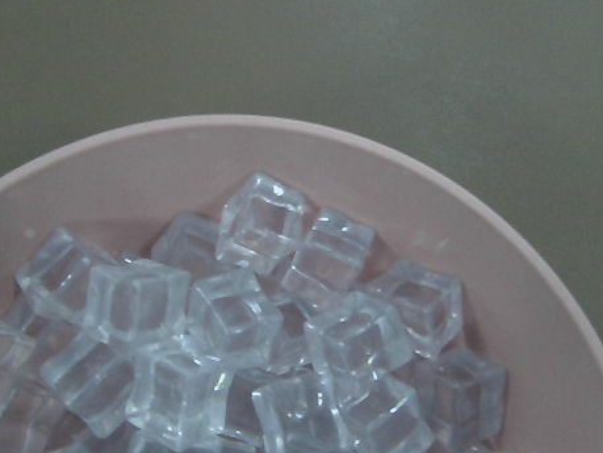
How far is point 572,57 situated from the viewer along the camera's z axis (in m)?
0.306

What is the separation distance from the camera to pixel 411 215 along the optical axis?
185 mm

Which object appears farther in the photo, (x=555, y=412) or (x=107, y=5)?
(x=107, y=5)

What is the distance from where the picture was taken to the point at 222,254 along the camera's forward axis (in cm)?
19.5

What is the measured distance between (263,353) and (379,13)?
198 millimetres

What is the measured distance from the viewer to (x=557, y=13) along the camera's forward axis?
0.315m

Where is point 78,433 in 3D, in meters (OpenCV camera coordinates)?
(-0.066, 0.061, 0.182)

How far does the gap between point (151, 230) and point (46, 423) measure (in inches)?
2.61

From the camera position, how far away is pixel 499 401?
189 mm

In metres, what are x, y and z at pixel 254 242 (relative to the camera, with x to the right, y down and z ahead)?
(-0.015, 0.005, 0.194)

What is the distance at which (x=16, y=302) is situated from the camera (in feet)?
0.609

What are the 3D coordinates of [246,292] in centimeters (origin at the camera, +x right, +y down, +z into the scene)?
(-1.7, 2.0, 19.0)

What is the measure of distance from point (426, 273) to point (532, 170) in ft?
0.396

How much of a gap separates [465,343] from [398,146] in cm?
11.4

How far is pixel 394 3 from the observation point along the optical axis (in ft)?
1.021

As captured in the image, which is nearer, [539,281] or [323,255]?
[539,281]

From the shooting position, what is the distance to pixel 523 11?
1.031ft

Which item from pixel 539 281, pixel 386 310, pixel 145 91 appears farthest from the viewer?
pixel 145 91

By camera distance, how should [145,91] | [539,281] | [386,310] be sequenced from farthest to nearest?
[145,91] → [386,310] → [539,281]

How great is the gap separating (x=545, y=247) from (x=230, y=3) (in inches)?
7.55

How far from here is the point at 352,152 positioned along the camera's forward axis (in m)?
0.175

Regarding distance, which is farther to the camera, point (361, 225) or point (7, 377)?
point (361, 225)
